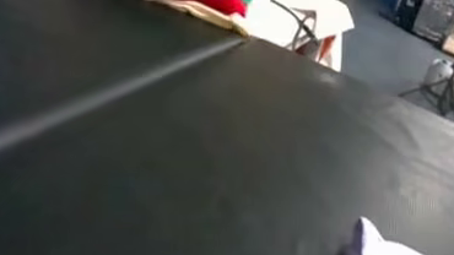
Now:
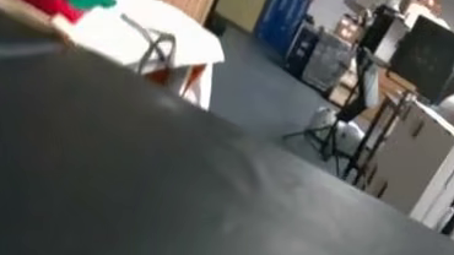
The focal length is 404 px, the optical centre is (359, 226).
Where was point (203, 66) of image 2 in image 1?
[334, 35]
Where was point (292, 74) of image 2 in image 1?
[403, 27]
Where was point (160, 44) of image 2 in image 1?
[306, 22]
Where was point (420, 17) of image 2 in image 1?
out of view
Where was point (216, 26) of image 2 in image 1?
out of view
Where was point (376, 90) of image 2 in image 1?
out of view
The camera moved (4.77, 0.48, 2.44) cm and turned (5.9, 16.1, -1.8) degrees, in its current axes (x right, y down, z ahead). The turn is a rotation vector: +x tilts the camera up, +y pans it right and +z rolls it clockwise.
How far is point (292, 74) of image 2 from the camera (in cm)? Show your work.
Match in image 1: (403, 27)
Lens distortion: small
Without the rotation = (403, 27) rotated by (-5.9, -16.1, 1.8) degrees = (295, 75)
Parallax in x = 295 − 292 = 3 px, too small to triangulate
Estimated depth ≈ 618.6 cm
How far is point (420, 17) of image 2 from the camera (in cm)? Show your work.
Match in image 1: out of view, so can't triangulate
Estimated depth ≈ 208.0 cm
